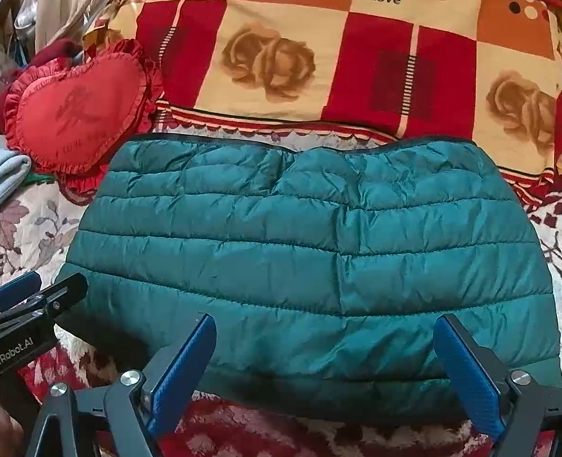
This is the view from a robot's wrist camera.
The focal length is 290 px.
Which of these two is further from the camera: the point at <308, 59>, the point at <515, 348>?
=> The point at <308, 59>
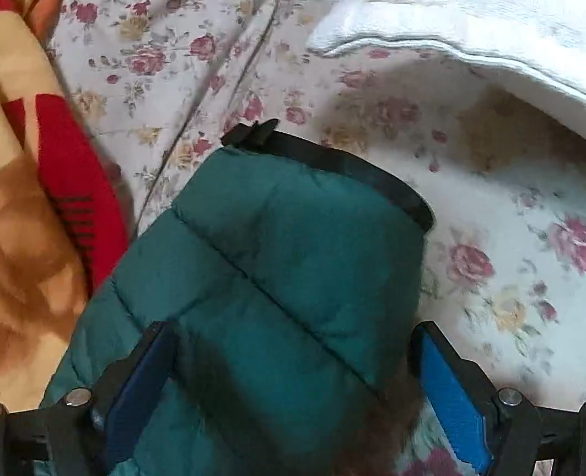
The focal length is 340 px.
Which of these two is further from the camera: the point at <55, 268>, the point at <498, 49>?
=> The point at <55, 268>
